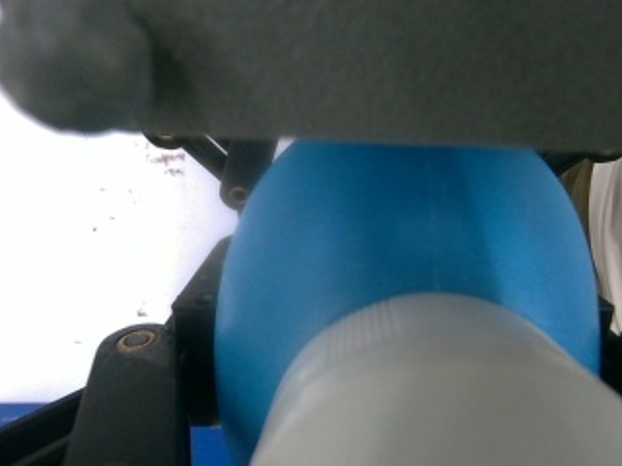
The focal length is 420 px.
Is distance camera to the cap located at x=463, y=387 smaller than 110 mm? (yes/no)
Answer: yes
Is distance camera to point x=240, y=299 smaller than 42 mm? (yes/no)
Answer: no
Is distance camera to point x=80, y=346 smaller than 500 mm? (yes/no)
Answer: yes
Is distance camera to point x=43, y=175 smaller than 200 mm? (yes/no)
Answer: no
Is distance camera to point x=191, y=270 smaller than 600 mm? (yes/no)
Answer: yes
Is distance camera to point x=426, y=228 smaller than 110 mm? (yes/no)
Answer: yes
